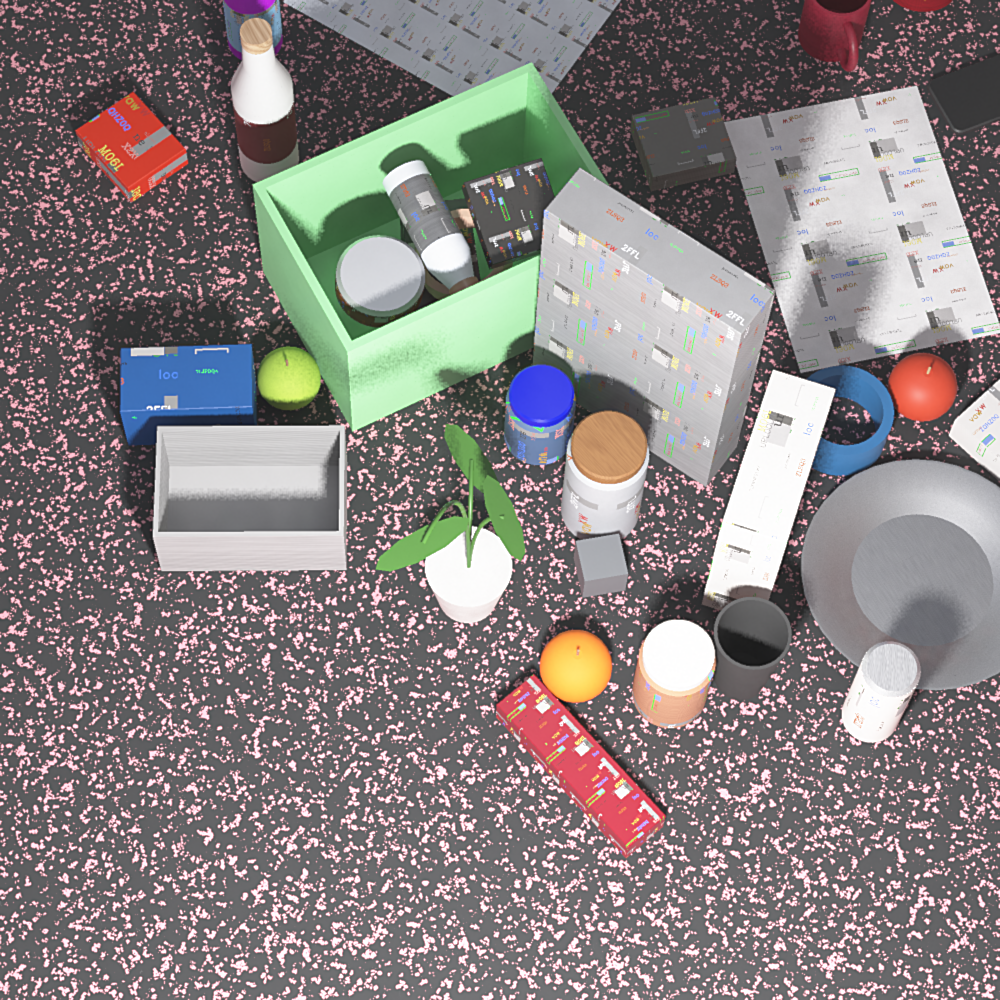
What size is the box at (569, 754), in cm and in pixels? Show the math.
True size ≈ 18.4 cm
Edges: (513, 692), (647, 839)
Size in the image = √((647 − 513)² + (839 − 692)²) = 199 px
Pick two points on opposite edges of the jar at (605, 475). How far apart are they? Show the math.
True size ≈ 7.3 cm
Edges: (565, 471), (644, 480)
Size in the image = √((644 − 565)² + (480 − 471)²) = 80 px
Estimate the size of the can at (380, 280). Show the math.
True size ≈ 8.9 cm
Edges: (380, 235), (380, 327)
Size in the image = 327 − 235 = 92 px
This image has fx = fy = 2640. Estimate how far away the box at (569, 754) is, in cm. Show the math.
Distance = focal length × true size / size in the image = 2640 × 18.4 / 199 = 244.1 cm
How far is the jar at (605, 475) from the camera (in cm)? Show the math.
Distance = focal length × true size / size in the image = 2640 × 7.3 / 80 = 240.9 cm
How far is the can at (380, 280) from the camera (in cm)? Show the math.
Distance = focal length × true size / size in the image = 2640 × 8.9 / 92 = 255.4 cm
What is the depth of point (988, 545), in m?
2.544
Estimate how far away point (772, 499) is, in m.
2.350
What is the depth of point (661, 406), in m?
2.487
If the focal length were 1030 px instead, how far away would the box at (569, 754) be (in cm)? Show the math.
Distance = focal length × true size / size in the image = 1030 × 18.4 / 199 = 95.2 cm
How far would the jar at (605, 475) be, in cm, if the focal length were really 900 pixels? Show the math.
Distance = focal length × true size / size in the image = 900 × 7.3 / 80 = 82.1 cm
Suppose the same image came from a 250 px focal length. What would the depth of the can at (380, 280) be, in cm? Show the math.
Distance = focal length × true size / size in the image = 250 × 8.9 / 92 = 24.2 cm
